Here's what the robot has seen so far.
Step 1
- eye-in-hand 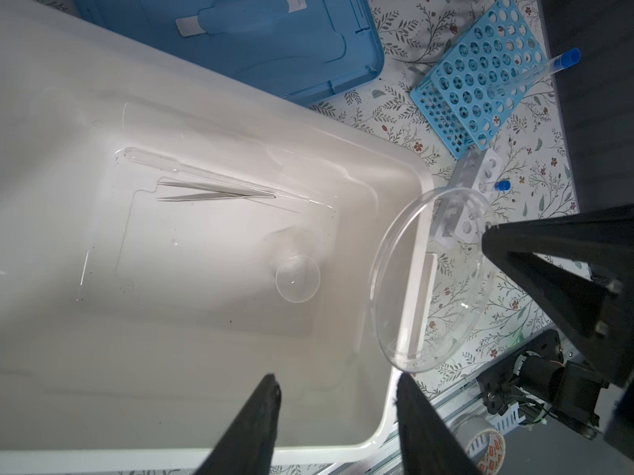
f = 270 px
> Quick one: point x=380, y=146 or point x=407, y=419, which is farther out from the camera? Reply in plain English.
Point x=380, y=146 is deeper.
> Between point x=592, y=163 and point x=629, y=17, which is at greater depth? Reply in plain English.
It would be point x=592, y=163.
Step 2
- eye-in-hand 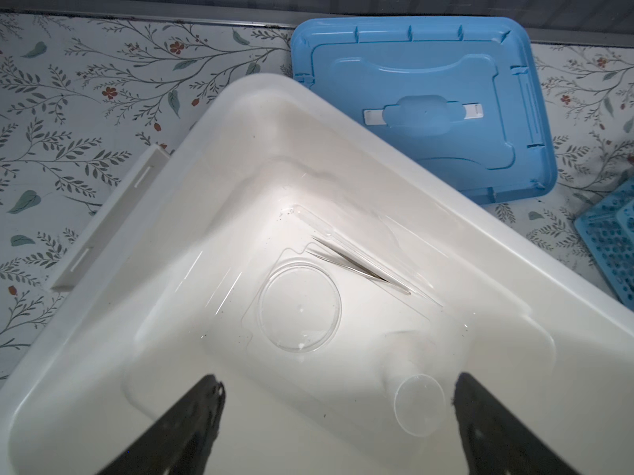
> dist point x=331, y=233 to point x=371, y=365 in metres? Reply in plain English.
Close to 0.150 m.
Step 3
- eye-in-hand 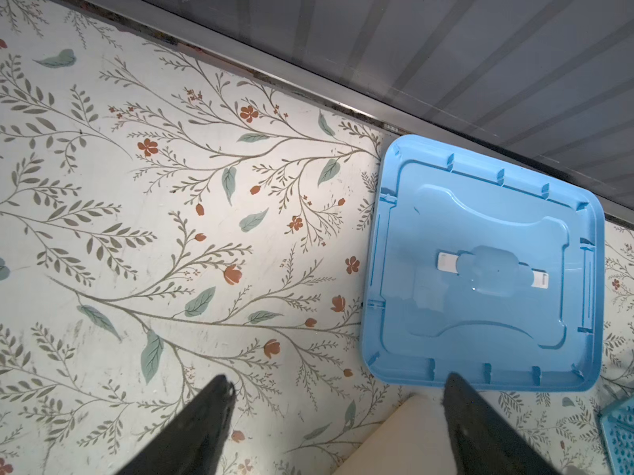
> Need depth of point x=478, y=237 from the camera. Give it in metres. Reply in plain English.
Around 0.307 m.
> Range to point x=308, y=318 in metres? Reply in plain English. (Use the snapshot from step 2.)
Point x=308, y=318 sits about 0.308 m away.
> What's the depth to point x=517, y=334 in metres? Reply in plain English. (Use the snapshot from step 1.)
About 0.467 m from the camera.
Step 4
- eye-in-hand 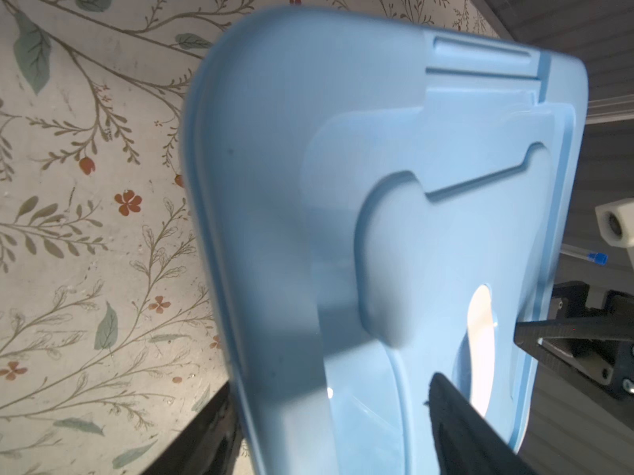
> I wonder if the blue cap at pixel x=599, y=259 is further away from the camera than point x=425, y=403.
yes
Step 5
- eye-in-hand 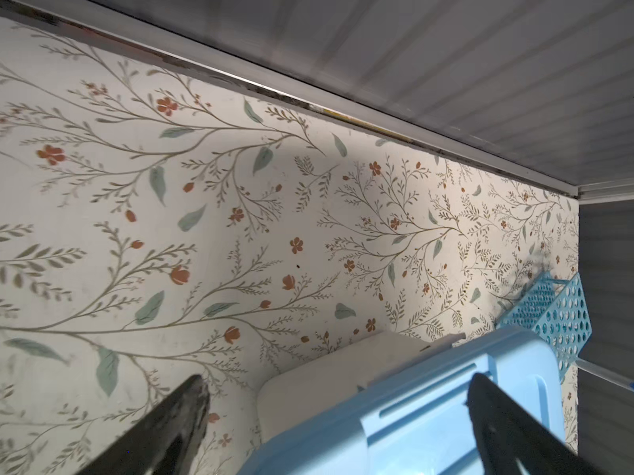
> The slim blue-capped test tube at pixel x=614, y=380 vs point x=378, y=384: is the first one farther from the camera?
yes
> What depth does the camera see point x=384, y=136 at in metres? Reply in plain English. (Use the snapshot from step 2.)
About 0.337 m.
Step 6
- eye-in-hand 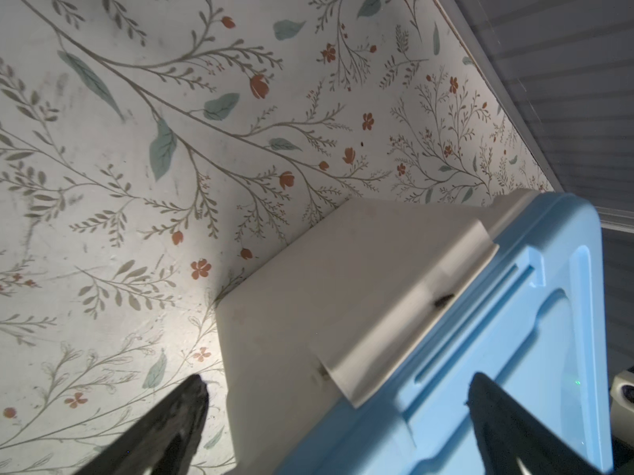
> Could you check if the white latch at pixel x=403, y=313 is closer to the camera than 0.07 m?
no
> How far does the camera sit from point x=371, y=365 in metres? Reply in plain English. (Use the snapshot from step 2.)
Maybe 0.304 m.
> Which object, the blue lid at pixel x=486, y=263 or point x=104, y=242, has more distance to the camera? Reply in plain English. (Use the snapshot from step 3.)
It would be the blue lid at pixel x=486, y=263.
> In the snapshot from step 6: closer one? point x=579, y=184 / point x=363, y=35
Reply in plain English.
It's point x=363, y=35.
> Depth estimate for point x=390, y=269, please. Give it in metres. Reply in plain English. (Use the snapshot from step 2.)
About 0.319 m.
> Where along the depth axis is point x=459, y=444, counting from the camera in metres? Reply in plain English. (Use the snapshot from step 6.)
Depth: 0.118 m.
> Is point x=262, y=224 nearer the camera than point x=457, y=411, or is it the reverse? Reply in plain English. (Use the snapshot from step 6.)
Point x=457, y=411 is closer to the camera.
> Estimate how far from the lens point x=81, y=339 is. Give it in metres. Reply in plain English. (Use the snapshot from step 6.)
The depth is 0.209 m.
